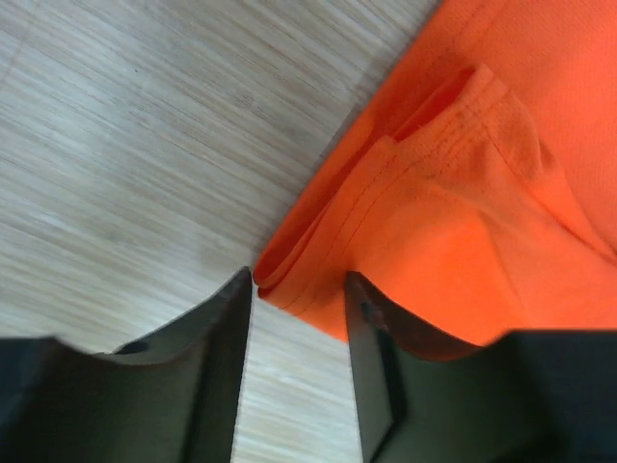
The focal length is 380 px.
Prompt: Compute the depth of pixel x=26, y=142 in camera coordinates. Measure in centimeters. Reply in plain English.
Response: Pixel x=26, y=142 has a depth from the camera of 12.4 centimeters.

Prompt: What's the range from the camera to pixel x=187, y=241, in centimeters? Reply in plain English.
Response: Along the camera's viewing axis, pixel x=187, y=241 is 14.6 centimeters out.

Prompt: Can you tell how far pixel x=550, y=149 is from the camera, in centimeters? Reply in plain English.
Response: Pixel x=550, y=149 has a depth from the camera of 14.3 centimeters.

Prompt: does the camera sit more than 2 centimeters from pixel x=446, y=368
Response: yes

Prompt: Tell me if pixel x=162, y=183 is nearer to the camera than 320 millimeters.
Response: yes

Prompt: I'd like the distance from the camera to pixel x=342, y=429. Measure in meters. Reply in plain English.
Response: Relative to the camera, pixel x=342, y=429 sits at a depth of 0.205 meters.

